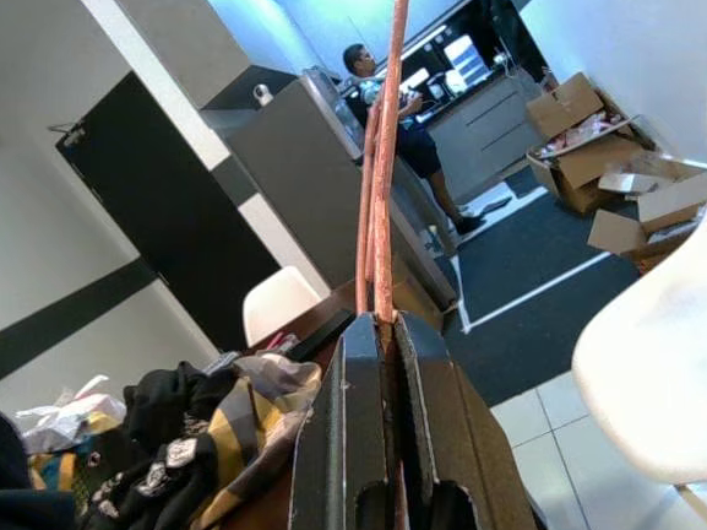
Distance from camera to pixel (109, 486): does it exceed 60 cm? no
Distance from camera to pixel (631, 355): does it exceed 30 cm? yes
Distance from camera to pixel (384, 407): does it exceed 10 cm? no
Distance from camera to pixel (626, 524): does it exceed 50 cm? yes
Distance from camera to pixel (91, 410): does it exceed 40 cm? yes
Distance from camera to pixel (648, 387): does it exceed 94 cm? no
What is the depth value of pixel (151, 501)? 41.9 cm
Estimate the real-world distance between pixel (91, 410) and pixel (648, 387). 100.3 cm
